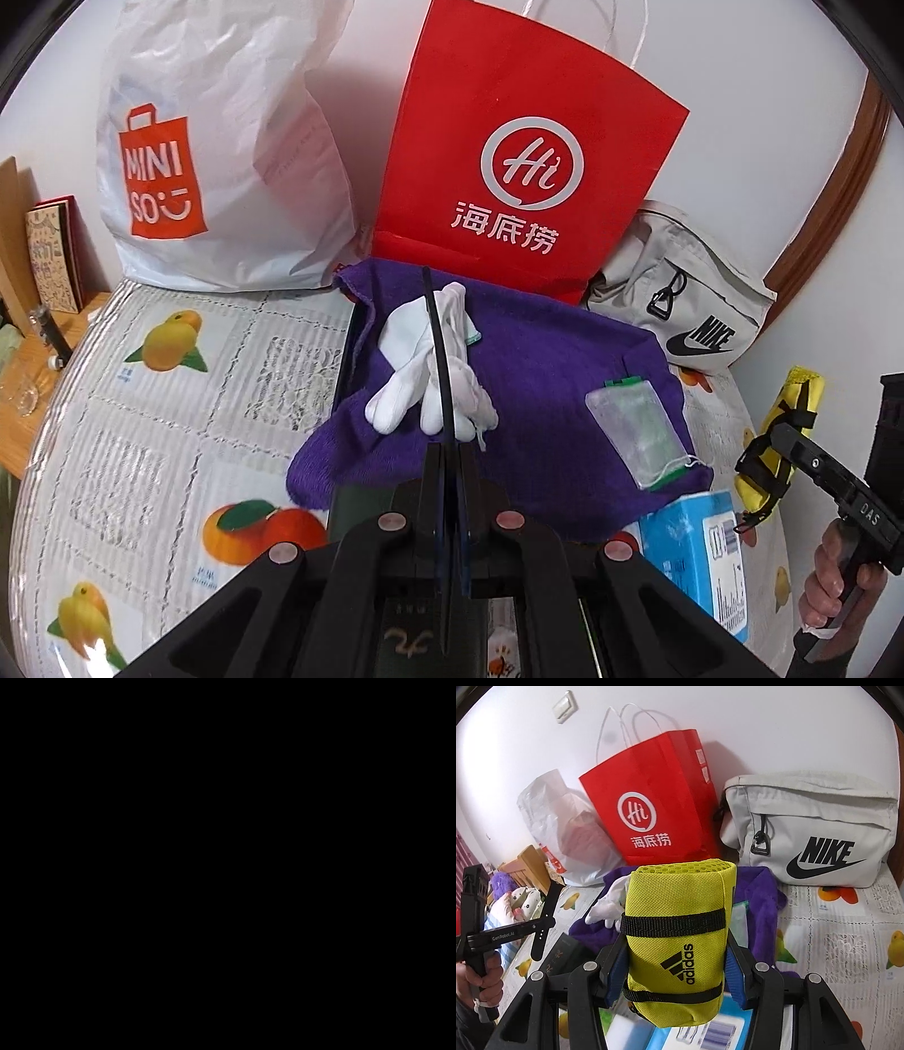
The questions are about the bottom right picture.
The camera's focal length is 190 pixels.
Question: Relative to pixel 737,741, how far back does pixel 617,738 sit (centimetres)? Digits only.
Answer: 6.2

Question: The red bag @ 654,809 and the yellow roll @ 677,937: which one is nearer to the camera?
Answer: yellow roll

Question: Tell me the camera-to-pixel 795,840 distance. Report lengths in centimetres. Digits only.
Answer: 23.7

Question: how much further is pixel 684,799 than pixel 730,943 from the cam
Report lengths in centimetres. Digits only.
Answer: 19.0

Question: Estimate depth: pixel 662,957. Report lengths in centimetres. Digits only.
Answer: 8.8

